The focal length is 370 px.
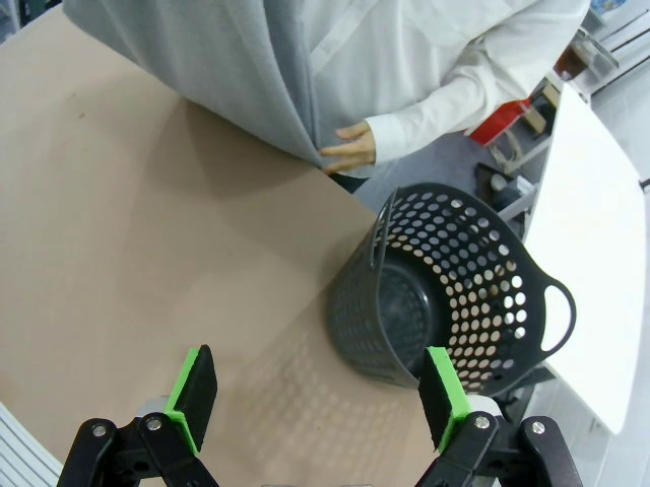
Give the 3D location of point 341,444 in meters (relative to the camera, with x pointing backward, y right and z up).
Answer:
(-0.469, 0.023, -0.266)

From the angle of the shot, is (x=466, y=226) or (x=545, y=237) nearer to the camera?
(x=466, y=226)

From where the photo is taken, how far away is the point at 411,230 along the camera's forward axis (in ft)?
1.671

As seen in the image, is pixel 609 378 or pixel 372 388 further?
pixel 609 378

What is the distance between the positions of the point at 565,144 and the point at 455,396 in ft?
3.885

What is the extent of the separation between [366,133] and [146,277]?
0.363 meters

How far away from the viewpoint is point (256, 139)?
1.895 ft

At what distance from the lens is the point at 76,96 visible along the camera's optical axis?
493 mm

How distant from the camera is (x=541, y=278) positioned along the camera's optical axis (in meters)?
0.408

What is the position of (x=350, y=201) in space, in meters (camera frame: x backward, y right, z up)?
(-0.597, 0.042, 0.088)

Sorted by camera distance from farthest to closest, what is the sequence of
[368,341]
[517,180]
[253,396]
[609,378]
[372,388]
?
[517,180] > [609,378] > [372,388] > [253,396] > [368,341]

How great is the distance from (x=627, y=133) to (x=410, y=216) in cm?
264.0

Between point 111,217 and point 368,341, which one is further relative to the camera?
point 111,217

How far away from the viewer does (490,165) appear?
211.1 cm

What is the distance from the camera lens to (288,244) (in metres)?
0.539

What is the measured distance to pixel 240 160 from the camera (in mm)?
555

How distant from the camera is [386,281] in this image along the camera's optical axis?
0.565 metres

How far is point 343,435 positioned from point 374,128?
0.434 metres

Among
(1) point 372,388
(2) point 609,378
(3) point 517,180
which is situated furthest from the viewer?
(3) point 517,180

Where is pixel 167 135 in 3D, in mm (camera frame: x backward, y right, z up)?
(-528, -252, 190)

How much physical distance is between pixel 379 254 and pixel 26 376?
476 mm

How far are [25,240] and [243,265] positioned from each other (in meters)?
0.334

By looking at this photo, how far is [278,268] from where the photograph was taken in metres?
0.522
